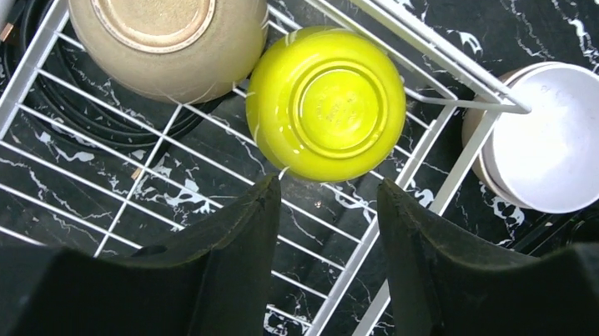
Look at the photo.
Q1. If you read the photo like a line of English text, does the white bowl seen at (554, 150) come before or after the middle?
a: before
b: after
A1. b: after

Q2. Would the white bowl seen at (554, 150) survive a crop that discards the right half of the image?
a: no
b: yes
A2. a: no

